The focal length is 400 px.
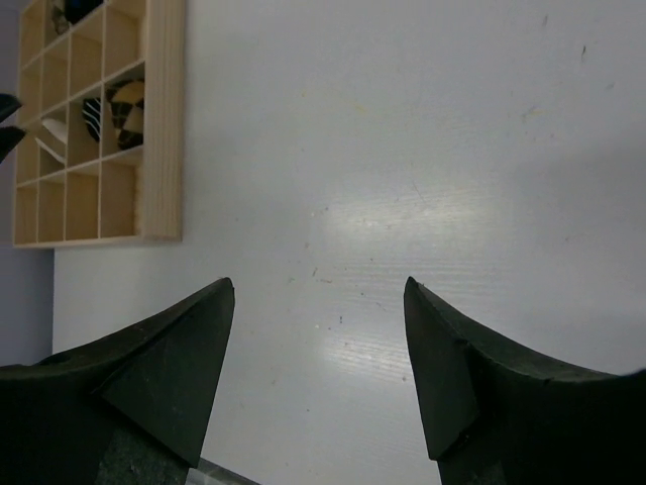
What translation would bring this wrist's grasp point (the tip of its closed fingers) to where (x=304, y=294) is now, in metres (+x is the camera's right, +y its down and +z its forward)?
(-0.021, 0.034, 0.239)

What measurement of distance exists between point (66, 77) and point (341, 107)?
0.601 m

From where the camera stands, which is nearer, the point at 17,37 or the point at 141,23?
the point at 141,23

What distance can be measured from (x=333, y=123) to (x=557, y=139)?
0.190 meters

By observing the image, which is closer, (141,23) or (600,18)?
(600,18)

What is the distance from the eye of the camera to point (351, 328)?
1.165 feet

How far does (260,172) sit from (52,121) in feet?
1.440

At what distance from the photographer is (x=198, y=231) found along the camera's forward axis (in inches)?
19.20

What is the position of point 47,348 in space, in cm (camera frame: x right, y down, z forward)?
(-54.1, 20.5, 75.0)

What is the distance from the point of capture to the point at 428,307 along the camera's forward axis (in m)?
0.113

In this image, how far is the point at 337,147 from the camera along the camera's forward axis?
37.1cm

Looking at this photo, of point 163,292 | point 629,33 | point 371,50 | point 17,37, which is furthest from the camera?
point 17,37

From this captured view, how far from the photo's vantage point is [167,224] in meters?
0.488

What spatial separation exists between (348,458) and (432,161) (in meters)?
0.268

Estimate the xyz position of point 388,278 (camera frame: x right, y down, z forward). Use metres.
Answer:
(0.048, 0.032, 0.336)

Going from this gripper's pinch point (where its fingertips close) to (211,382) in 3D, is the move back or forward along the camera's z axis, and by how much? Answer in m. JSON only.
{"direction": "back", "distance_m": 0.024}

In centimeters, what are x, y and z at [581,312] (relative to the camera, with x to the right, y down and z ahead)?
(16.3, 4.7, 25.5)

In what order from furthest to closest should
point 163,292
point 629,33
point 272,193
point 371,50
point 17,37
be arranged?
point 17,37
point 163,292
point 272,193
point 371,50
point 629,33

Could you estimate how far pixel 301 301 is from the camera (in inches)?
15.34

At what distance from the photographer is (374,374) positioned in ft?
1.117

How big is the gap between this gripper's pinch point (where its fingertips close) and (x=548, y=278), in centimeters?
19.3

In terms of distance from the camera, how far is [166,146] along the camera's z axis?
19.31 inches

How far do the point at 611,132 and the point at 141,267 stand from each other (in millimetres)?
553

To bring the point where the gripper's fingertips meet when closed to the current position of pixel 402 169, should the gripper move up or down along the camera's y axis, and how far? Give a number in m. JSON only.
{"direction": "up", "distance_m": 0.078}

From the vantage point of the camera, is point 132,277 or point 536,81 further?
point 132,277

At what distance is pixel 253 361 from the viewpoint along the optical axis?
0.424 m

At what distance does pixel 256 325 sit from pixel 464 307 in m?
0.223
